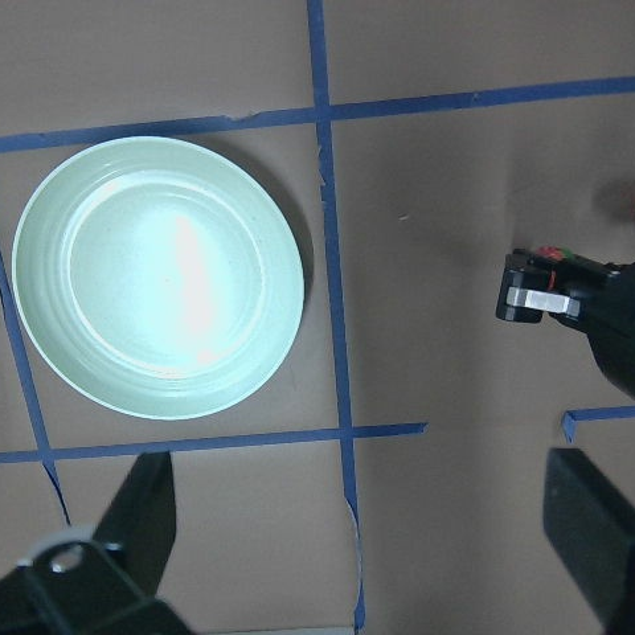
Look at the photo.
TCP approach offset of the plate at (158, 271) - 0.281 m
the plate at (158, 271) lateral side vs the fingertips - left
